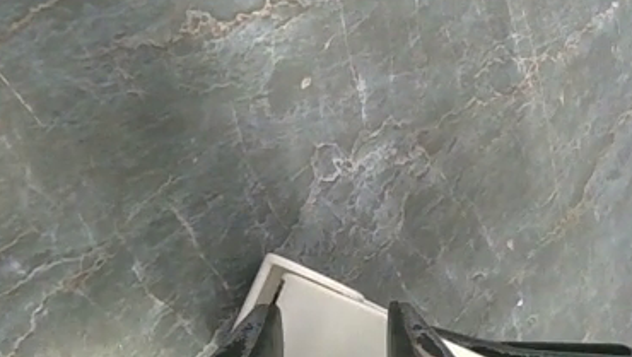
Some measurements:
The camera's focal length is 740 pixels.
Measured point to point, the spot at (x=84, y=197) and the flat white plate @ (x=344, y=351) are 65 mm apart.
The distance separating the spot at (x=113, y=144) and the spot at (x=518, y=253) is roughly 158 mm.
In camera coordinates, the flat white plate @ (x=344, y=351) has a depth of 166 mm.
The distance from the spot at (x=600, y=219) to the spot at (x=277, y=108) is 172 mm.
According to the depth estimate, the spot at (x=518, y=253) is 260 mm from the camera.
